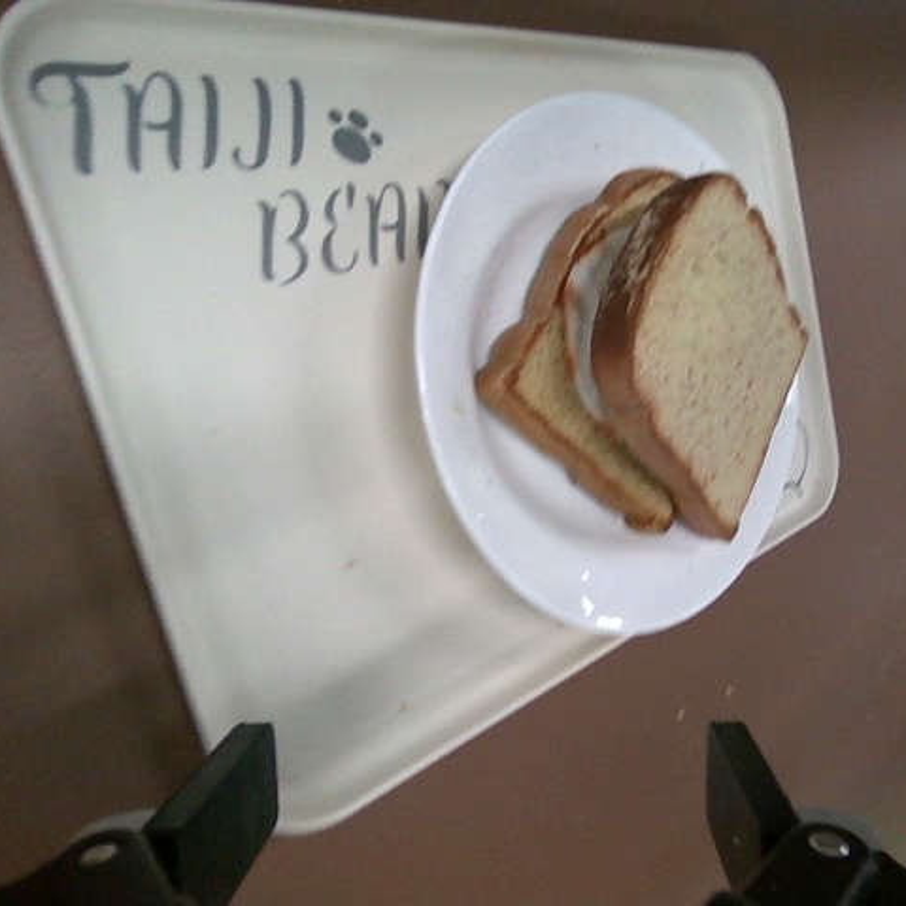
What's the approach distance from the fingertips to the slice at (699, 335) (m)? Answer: Approx. 0.120 m.
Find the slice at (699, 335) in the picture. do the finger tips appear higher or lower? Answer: Lower.
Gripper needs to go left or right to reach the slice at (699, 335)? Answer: Right.
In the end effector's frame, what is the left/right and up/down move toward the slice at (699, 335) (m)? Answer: Right: 0.070 m; up: 0.100 m.
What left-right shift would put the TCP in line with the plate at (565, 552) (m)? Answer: Right: 0.021 m.
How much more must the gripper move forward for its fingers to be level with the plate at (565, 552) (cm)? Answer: Approx. 14.3 cm.
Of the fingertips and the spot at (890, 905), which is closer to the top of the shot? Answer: The fingertips.
